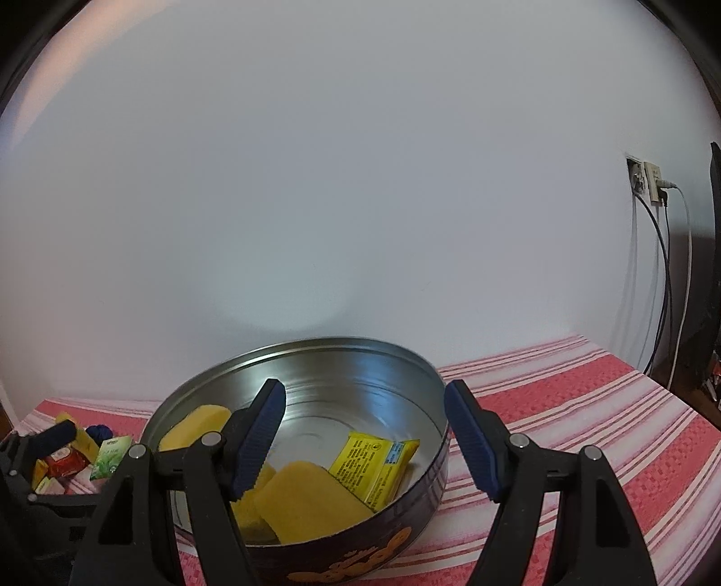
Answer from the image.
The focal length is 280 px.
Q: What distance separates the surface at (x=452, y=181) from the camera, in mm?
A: Around 251 millimeters.
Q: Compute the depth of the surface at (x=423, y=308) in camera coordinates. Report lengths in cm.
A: Around 29.1 centimeters.
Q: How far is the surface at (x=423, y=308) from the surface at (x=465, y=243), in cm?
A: Around 8.4 centimeters.
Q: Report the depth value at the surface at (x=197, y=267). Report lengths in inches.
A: Around 10.4 inches.
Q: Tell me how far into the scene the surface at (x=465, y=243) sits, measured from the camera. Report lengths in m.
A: Around 0.272 meters.
